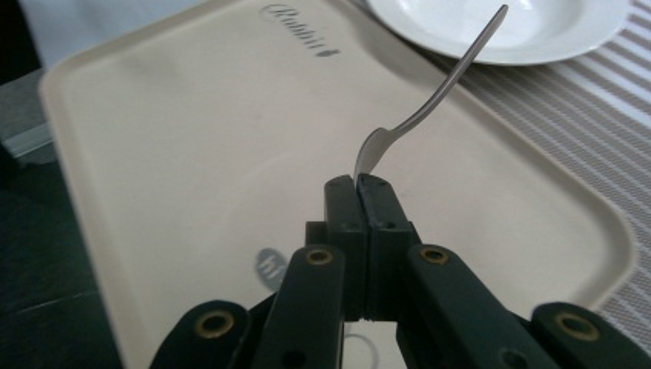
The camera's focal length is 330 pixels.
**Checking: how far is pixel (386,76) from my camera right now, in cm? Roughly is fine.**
27 centimeters.

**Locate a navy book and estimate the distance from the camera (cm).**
No navy book visible.

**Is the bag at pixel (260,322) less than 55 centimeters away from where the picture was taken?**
Can't see any bag.

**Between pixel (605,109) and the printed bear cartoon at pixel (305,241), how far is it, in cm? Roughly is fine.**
Not found.

